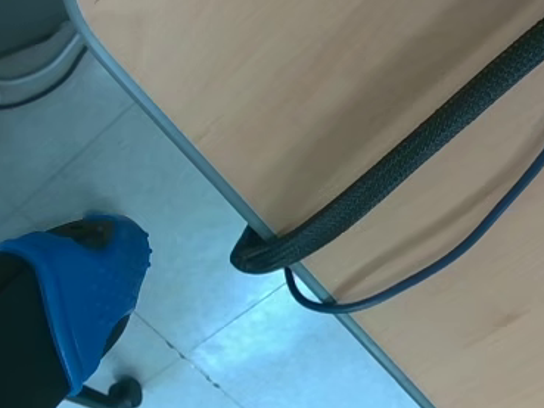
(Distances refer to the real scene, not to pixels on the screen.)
Straight-line distance, pixel 220,59 to pixel 165,178: 81 cm.
Straight-line distance, pixel 235,371 to pixel 407,30: 104 cm.
Straight-line distance, pixel 503,366 to pixel 142,326: 95 cm.
